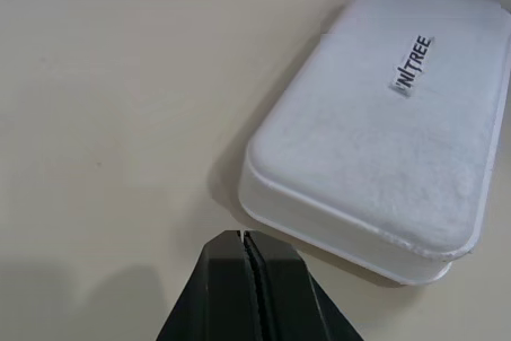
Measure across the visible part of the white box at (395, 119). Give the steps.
Real size: about 7.6 cm
Edges: (296, 76), (493, 162)
Apparent size = sqrt((493 - 296)^2 + (162 - 76)^2) = 215 px
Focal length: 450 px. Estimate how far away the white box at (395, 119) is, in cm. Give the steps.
Distance from the camera = focal length * real size / apparent size = 450 * 7.6 / 215 = 15.9 cm
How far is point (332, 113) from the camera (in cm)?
15.9
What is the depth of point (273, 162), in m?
0.14
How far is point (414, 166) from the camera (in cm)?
14.7
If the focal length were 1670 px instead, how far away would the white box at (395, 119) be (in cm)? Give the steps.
Distance from the camera = focal length * real size / apparent size = 1670 * 7.6 / 215 = 59.0 cm
